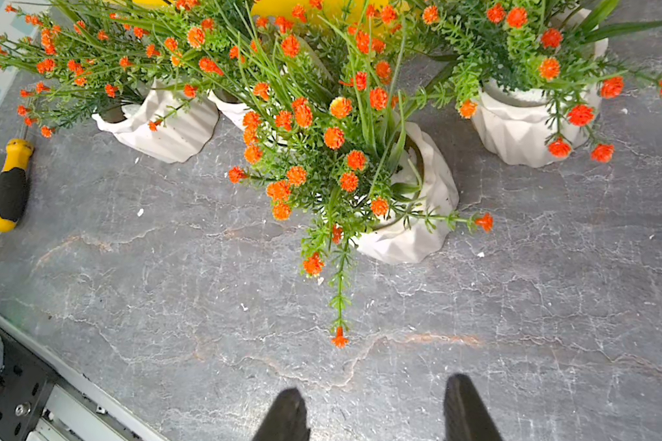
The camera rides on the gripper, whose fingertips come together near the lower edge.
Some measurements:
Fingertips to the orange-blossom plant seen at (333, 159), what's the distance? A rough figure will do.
Approx. 14 centimeters.
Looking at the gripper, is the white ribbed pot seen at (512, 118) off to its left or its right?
Right.
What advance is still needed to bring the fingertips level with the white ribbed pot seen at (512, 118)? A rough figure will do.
Approx. 19 centimeters.
